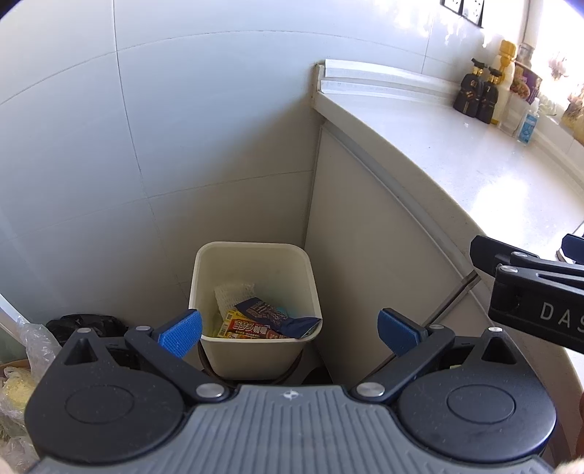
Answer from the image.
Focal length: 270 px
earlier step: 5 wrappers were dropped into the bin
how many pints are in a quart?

2 pints

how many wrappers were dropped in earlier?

5 wrappers

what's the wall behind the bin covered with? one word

tiles

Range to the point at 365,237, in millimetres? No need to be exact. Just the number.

381

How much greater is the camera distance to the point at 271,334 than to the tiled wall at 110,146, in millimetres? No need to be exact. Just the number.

183

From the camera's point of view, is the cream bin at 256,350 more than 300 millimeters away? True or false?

true

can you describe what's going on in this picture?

a gripper with black round pads and blue tips is pointed toward a cream bin sitting in a corner beside a pale counter. the bin has some wrappers and packets in it, and there are bottles at the far end of the counter. some plastic bags are on the left.

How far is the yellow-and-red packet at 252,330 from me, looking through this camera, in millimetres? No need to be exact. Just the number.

502

